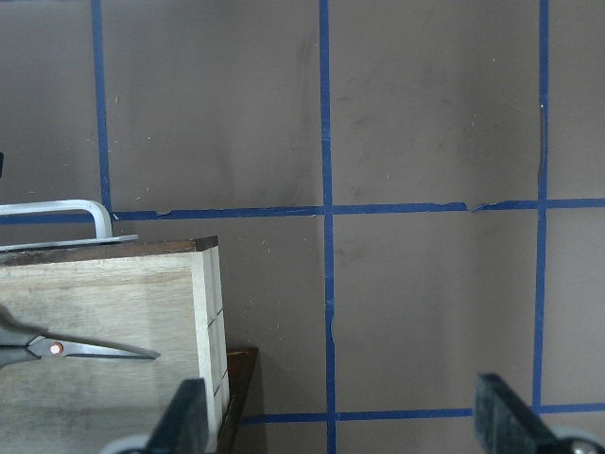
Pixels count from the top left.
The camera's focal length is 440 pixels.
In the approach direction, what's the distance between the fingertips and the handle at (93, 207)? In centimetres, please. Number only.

16.9

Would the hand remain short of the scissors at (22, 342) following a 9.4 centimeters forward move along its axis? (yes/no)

yes

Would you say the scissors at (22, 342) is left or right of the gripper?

left

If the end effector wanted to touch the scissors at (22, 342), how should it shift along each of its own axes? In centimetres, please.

left by 24.1, down by 5.4, forward by 18.4

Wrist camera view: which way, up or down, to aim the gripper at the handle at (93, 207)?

up

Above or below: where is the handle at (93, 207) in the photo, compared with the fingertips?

above

